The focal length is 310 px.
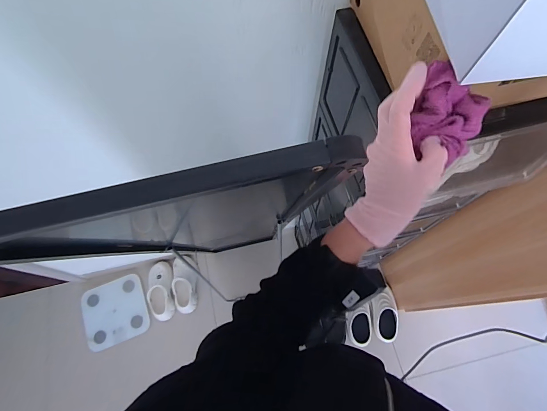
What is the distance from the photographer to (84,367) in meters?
1.318

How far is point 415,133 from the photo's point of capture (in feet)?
1.083

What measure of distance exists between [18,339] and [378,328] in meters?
1.558

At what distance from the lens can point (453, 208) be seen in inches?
29.91

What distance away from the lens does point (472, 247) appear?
85.4 cm

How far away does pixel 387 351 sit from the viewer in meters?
1.330

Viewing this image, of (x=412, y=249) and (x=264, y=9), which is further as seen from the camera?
(x=412, y=249)

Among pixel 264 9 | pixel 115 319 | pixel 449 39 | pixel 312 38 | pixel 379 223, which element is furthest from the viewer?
pixel 115 319

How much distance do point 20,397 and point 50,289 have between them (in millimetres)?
443

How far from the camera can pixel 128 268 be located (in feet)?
4.755

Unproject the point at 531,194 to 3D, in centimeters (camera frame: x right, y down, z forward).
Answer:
(52.5, -2.3, 62.7)

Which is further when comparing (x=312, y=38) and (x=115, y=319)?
(x=115, y=319)

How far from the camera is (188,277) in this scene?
55.96 inches

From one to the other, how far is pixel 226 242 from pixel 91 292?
71.2 centimetres

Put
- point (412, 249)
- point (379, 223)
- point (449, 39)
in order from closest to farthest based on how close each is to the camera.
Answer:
point (449, 39) < point (379, 223) < point (412, 249)

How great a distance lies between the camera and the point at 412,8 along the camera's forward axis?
338 millimetres

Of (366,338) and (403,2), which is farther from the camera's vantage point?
(366,338)

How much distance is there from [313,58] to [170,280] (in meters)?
1.131

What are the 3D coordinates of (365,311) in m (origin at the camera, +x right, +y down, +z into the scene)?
(0.399, 0.458, 1.331)

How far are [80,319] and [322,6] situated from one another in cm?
151.8

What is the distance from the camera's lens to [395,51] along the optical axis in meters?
0.380

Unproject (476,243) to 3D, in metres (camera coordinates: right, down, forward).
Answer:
(0.546, 0.101, 0.828)

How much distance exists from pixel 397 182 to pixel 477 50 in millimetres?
129
